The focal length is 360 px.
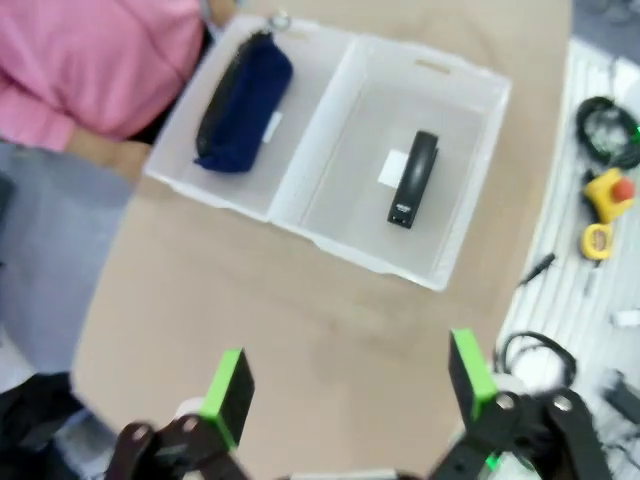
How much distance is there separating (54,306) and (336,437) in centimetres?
198.9

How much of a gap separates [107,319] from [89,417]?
59.21 inches

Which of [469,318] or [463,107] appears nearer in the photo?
[469,318]

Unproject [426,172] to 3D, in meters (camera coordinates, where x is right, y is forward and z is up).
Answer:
(0.127, 0.425, 0.090)

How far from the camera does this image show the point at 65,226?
68.80 inches

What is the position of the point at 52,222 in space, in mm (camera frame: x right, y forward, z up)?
(-1642, 1782, 145)

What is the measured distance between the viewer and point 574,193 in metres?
0.549

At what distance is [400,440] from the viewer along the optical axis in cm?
41.6

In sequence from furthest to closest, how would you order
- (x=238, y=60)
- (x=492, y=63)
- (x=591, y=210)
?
1. (x=591, y=210)
2. (x=492, y=63)
3. (x=238, y=60)

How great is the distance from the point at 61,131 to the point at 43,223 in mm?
1821

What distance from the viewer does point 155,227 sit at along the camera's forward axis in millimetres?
538

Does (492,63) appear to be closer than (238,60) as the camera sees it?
No

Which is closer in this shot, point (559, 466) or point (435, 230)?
point (559, 466)

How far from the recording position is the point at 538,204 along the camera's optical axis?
0.434 meters

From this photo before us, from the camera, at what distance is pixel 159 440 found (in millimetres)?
97

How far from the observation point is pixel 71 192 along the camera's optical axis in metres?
1.780

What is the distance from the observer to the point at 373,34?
52.3 cm

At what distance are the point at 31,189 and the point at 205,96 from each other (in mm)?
2277

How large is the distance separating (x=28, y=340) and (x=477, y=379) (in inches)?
98.92

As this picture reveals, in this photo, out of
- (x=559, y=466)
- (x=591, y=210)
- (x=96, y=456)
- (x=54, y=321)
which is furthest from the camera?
(x=54, y=321)

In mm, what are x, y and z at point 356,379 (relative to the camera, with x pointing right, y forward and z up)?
(44, 442, -170)

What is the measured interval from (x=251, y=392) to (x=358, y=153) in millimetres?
404

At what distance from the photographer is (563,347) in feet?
1.646
